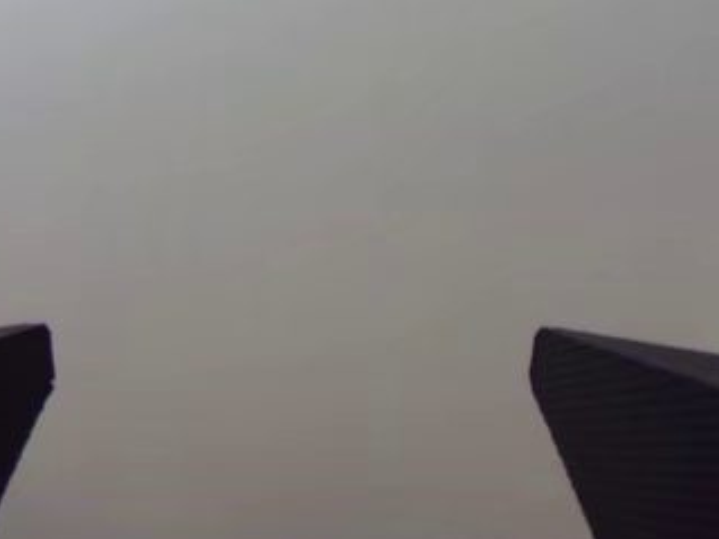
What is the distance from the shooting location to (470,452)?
690 millimetres

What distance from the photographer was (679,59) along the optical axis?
736mm

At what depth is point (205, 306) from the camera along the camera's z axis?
0.690 meters

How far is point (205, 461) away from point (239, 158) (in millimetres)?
281

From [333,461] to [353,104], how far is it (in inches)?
13.00

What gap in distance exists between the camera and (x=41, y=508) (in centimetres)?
66.1

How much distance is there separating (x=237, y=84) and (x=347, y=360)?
278 mm

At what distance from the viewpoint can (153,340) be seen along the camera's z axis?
0.685 meters

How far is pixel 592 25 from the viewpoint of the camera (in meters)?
0.734

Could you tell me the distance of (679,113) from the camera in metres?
0.731

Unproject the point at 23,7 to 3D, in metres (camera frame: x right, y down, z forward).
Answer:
(-0.345, -0.262, 0.706)

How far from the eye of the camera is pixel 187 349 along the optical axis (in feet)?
2.248

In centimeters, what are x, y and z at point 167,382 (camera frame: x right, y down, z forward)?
(-17.1, 10.6, 68.1)

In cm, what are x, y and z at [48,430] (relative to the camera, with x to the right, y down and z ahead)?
(-28.4, 15.7, 67.0)

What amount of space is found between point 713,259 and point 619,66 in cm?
21.7

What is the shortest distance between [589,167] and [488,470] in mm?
301

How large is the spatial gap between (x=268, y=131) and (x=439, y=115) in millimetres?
162

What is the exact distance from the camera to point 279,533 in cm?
67.2
